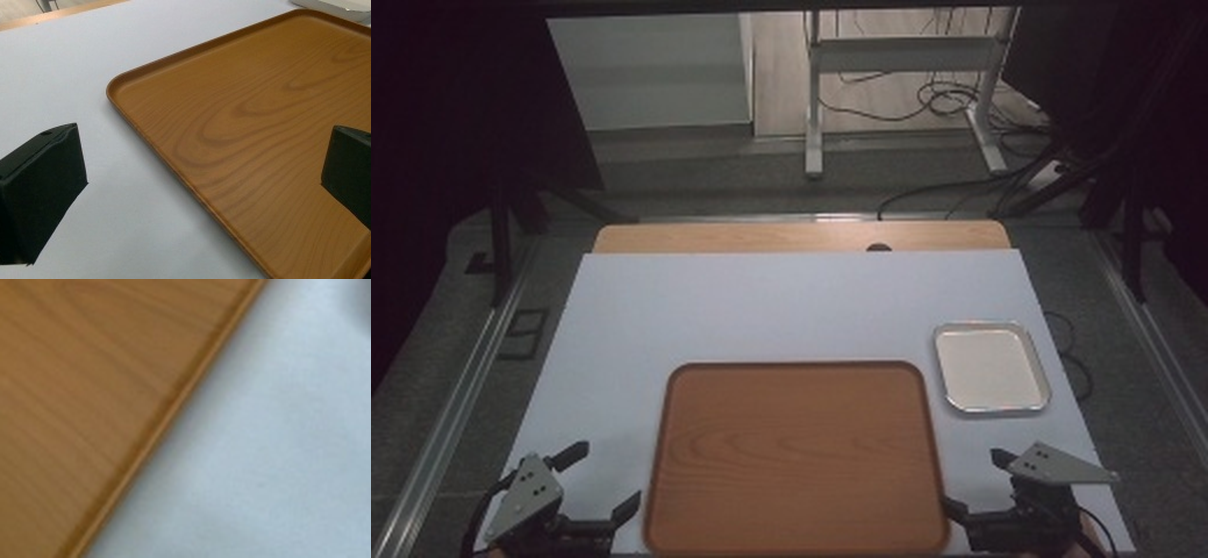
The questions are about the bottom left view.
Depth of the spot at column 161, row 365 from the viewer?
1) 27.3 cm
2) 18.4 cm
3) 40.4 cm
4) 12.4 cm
2

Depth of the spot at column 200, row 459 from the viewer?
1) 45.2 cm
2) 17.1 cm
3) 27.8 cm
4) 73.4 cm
2

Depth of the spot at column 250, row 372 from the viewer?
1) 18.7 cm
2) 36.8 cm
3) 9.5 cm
1

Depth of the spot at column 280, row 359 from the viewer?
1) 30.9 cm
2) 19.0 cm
2

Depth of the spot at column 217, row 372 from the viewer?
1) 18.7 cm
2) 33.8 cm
1

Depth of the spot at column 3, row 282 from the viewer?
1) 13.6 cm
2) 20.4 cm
2

